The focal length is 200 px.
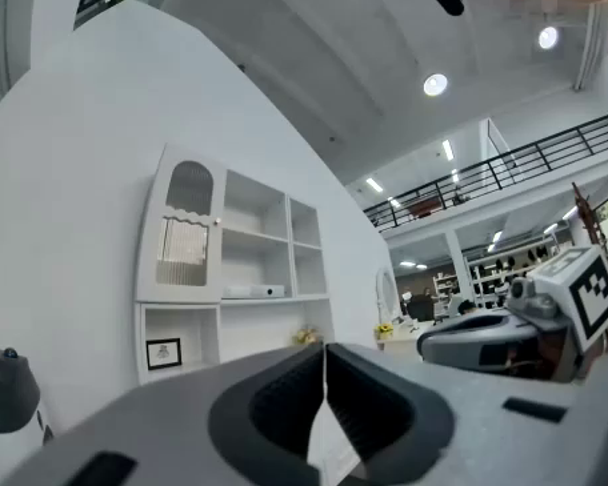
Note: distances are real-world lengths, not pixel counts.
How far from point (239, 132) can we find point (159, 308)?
1352 mm

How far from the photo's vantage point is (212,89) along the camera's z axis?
4.380ft

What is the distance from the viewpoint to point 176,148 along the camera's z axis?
763 millimetres

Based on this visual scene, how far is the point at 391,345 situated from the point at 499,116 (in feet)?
20.685

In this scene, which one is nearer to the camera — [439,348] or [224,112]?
[439,348]

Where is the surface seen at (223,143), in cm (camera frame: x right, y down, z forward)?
(-56.4, -68.3, 127.8)

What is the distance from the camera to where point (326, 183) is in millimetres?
2207

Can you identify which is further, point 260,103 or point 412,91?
point 412,91

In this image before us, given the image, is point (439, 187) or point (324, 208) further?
point (439, 187)

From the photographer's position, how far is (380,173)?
550.2 centimetres

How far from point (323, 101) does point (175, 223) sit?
16.103 ft

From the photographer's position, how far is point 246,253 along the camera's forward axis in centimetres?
116.6

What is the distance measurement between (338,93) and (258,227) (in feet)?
14.661

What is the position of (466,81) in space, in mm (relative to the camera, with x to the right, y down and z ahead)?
(3724, -3932, 3112)

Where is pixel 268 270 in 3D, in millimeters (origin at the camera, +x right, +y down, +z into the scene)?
(-210, 165, 1185)

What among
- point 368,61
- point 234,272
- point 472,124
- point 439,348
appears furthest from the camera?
point 472,124

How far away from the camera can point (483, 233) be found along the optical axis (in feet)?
13.618

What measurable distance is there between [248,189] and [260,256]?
1.323 feet

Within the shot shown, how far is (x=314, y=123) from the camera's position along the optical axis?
474.8 centimetres

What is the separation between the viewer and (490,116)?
3.541 metres

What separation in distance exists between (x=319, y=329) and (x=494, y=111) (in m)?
6.759

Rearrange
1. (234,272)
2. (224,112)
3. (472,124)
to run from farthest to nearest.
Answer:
(472,124), (224,112), (234,272)

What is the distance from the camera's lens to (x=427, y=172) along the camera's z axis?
5178mm
